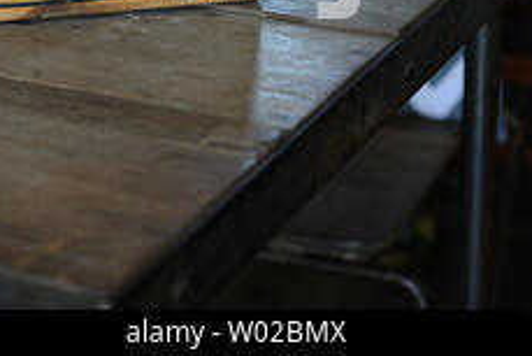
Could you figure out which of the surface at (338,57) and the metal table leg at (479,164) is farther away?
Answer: The metal table leg at (479,164)
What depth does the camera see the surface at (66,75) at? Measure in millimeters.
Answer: ~1748 mm
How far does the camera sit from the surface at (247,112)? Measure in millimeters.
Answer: ~1693 mm
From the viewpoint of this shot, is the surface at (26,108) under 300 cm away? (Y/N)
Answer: Y
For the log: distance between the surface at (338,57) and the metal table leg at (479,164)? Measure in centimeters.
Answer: ~55.7 cm
